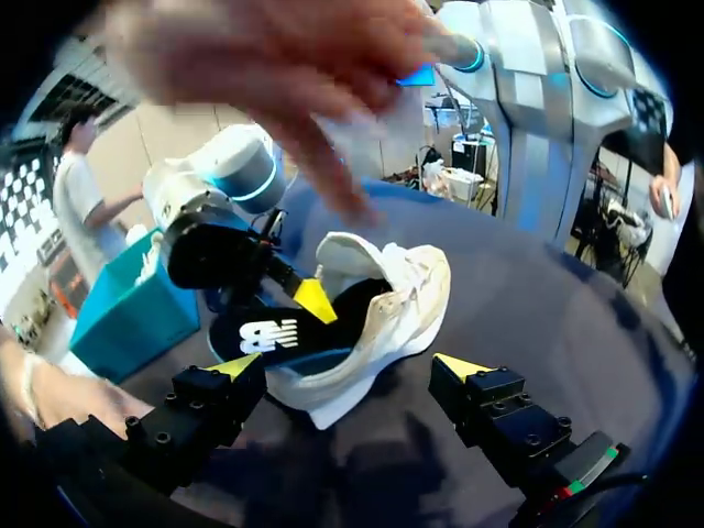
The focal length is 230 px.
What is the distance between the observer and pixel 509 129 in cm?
52.6

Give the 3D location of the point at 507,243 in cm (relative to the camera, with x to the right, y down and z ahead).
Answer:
(31.6, -5.2, 38.6)

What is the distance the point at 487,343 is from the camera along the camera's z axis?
249 millimetres

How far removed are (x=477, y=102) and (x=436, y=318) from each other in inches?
26.79

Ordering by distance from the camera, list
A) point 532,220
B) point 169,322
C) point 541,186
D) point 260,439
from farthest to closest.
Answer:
point 532,220
point 541,186
point 169,322
point 260,439

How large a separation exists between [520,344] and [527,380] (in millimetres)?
52

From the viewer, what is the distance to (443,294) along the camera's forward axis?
0.262m

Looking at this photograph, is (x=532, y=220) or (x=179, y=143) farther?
(x=179, y=143)

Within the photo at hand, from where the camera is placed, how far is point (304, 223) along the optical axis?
0.585 m

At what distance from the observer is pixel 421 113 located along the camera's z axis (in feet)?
7.832

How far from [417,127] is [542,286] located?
2.912m

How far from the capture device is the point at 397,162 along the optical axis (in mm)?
2645

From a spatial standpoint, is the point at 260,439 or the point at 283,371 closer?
the point at 283,371

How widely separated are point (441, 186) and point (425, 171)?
395mm

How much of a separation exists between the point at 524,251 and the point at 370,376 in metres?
0.377

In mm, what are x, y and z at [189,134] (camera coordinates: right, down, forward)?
(-1458, -1231, 1477)

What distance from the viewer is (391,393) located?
232 millimetres

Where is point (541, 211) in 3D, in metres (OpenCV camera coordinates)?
(0.634, -0.192, 0.556)

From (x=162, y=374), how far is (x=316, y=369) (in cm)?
32.8

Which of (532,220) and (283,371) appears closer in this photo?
(283,371)

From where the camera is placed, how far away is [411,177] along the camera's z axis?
2672 mm

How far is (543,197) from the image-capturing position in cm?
52.2

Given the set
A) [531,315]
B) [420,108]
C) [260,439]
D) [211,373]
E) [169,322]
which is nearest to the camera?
[211,373]
